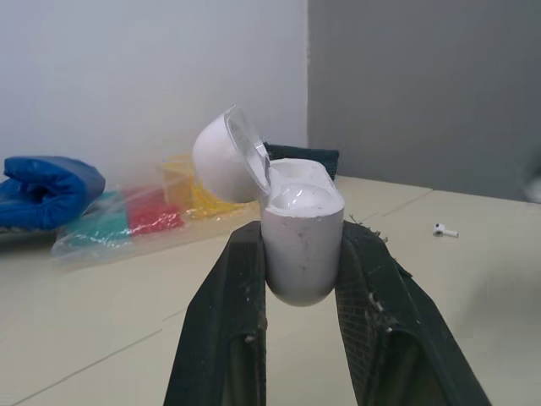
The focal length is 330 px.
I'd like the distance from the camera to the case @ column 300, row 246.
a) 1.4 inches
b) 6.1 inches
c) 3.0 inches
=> c
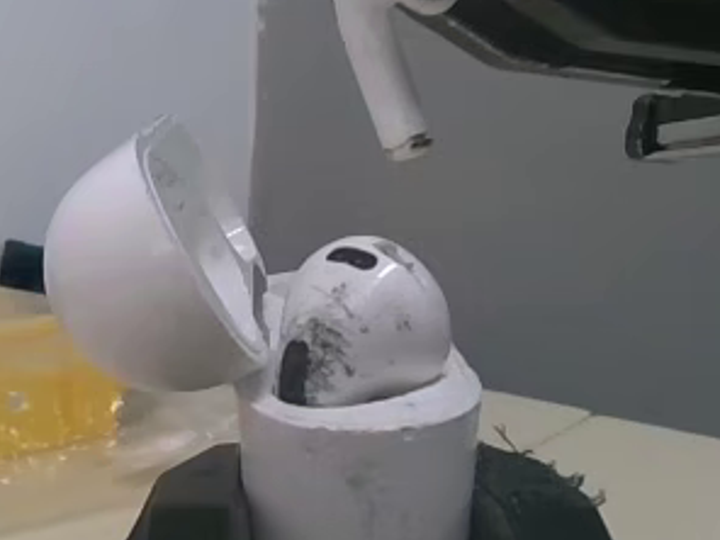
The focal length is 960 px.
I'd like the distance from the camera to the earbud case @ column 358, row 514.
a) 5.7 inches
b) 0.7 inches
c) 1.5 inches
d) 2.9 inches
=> d
